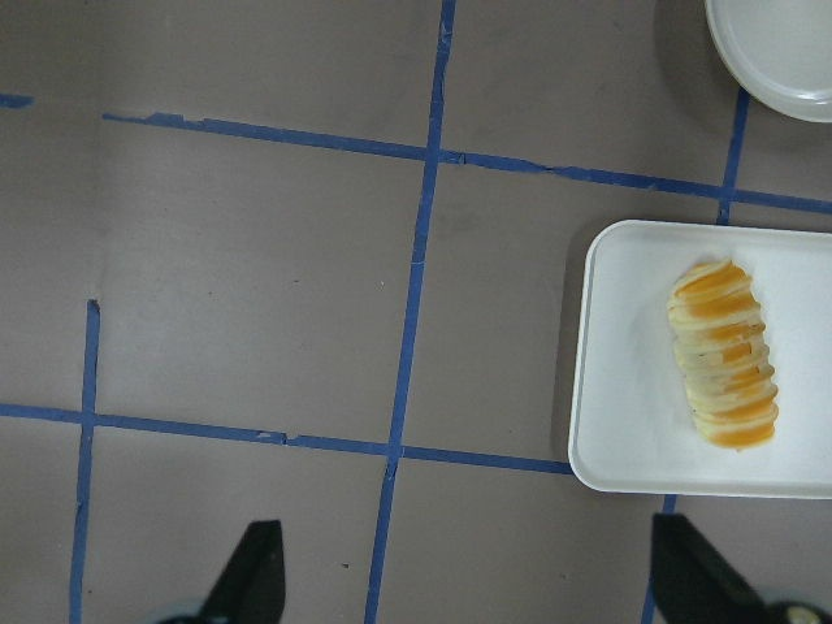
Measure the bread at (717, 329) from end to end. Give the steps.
Real span ≈ 14.5 cm
Edge pixels: (704, 264), (742, 447)
Span in the image = √((742 - 704)² + (447 - 264)²) = 187 px
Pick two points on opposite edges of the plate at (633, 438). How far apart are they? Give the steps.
Real span ≈ 22.2 cm
Edge pixels: (699, 493), (708, 225)
Span in the image = √((708 - 699)² + (493 - 225)²) = 268 px
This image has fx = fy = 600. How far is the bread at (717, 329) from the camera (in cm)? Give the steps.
Depth = focal length × real span / span in the image = 600 × 14.5 / 187 = 46.5 cm
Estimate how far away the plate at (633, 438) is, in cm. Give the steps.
Depth = focal length × real span / span in the image = 600 × 22.2 / 268 = 49.7 cm
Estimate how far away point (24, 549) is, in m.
0.491
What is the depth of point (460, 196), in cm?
47.0
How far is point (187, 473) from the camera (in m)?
0.488
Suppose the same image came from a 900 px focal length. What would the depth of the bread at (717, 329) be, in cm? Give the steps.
Depth = focal length × real span / span in the image = 900 × 14.5 / 187 = 69.8 cm
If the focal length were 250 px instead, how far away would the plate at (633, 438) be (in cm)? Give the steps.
Depth = focal length × real span / span in the image = 250 × 22.2 / 268 = 20.7 cm
